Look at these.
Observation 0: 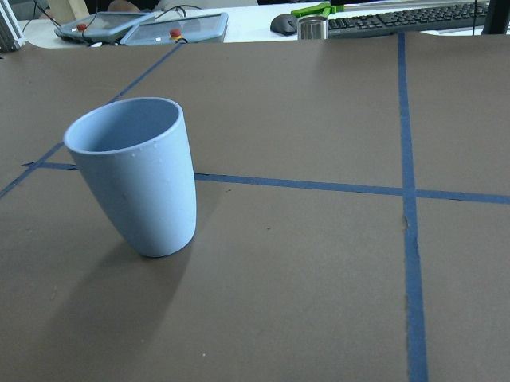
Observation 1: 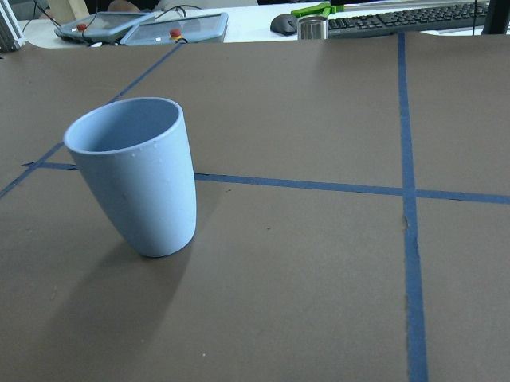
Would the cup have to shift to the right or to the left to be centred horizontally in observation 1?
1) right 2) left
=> 1
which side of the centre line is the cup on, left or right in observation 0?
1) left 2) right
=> 1
